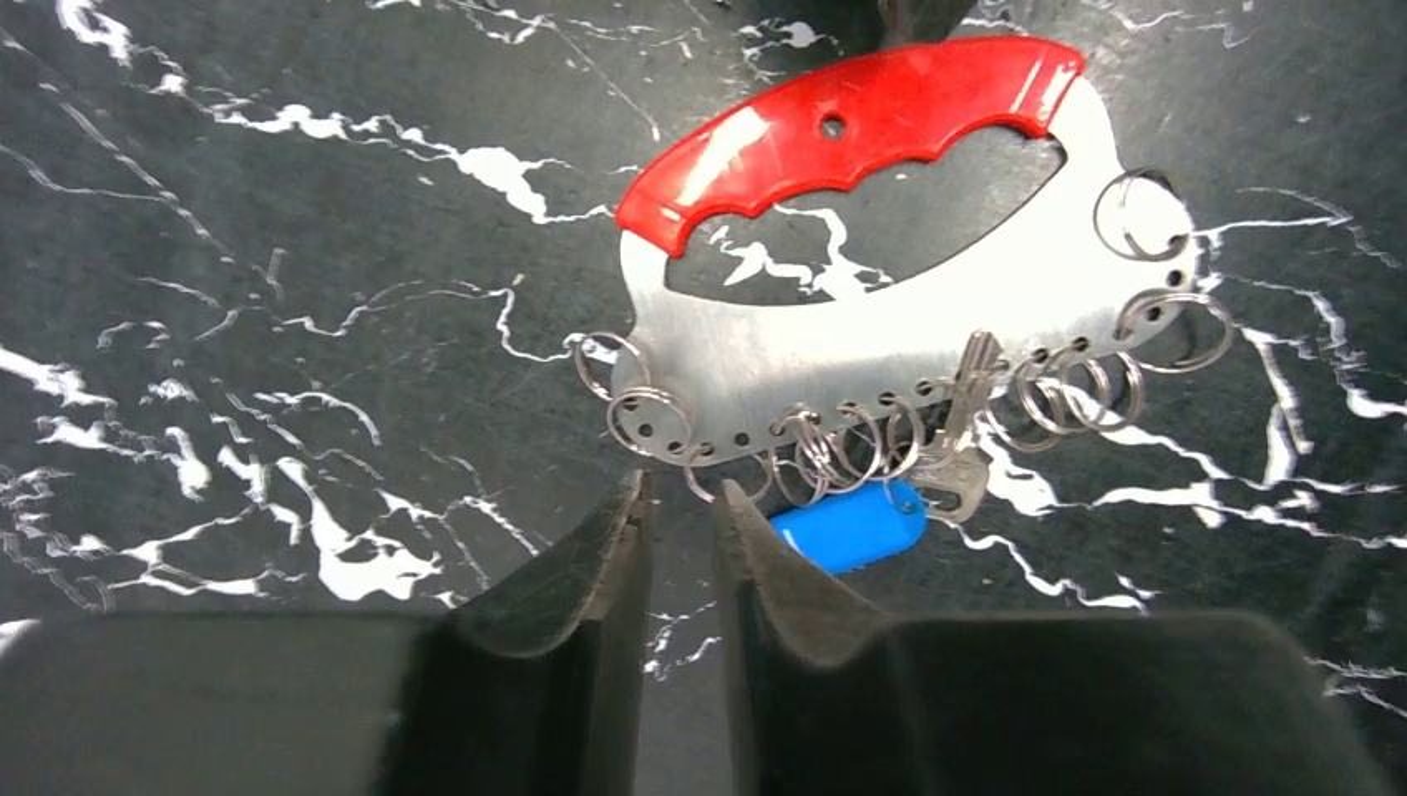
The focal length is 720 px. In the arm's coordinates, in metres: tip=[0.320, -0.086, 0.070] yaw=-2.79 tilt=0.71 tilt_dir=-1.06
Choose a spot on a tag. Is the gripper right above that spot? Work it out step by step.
Tag: pixel (861, 526)
Spot straight below the gripper: (705, 436)
Offset right in the picture: about 0.043 m
Offset up in the picture: about -0.022 m
Picture right, in the arm's axes = (cos(yaw), sin(yaw)) = (cos(-2.79), sin(-2.79)) = (-0.939, -0.344)
Picture up, in the arm's axes = (-sin(yaw), cos(yaw)) = (0.344, -0.939)
Move = offset right * picture right + offset up * picture up = 0.043 * (-0.939, -0.344) + (-0.022) * (0.344, -0.939) = (-0.048, 0.006) m
Goal = tip + move = (0.320, -0.086) + (-0.048, 0.006) = (0.272, -0.080) m
Distance to move = sqrt((-0.048)^2 + 0.006^2) = 0.048 m
Lined up (within 0.02 m)? 0.048 >= 0.02, so no
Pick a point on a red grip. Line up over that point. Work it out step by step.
Red grip: pixel (906, 98)
Spot straight below the gripper: (705, 436)
Offset right in the picture: about 0.049 m
Offset up in the picture: about 0.086 m
Picture right, in the arm's axes = (cos(yaw), sin(yaw)) = (cos(-2.79), sin(-2.79)) = (-0.939, -0.344)
Picture up, in the arm's axes = (-sin(yaw), cos(yaw)) = (0.344, -0.939)
Move = offset right * picture right + offset up * picture up = 0.049 * (-0.939, -0.344) + 0.086 * (0.344, -0.939) = (-0.016, -0.098) m
Goal = tip + move = (0.320, -0.086) + (-0.016, -0.098) = (0.304, -0.184) m
Distance to move = sqrt((-0.016)^2 + (-0.098)^2) = 0.099 m
Lined up before moving (within 0.02 m)? 0.099 >= 0.02, so no
